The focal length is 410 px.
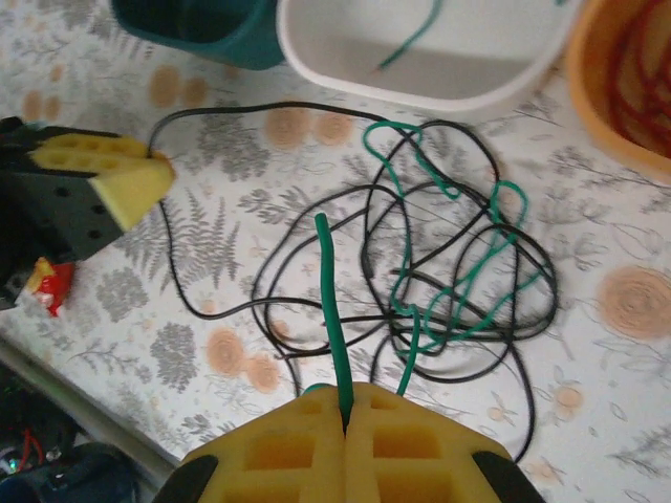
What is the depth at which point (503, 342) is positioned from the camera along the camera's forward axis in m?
0.249

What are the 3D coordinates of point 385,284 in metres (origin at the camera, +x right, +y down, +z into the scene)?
(0.032, 0.023, 0.283)

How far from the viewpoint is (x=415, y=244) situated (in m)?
0.274

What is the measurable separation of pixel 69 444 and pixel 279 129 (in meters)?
0.396

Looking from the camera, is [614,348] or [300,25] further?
[300,25]

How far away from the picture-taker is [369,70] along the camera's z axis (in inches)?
11.21

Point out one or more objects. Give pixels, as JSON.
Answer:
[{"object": "green cable", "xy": [332, 315]}]

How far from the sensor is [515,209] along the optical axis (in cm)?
24.8

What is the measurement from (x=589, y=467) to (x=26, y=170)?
1.101 ft

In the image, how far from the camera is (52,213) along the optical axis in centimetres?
20.6

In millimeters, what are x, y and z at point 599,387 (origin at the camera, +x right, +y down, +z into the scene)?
(146, 76, 227)

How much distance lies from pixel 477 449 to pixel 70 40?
55.8cm

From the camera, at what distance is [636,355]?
0.722ft

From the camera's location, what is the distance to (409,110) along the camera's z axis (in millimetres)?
277

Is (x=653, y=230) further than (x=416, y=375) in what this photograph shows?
No

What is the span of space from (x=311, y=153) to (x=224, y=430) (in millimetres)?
239

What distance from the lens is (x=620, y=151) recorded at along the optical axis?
0.562 feet

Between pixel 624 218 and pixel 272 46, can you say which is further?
pixel 272 46
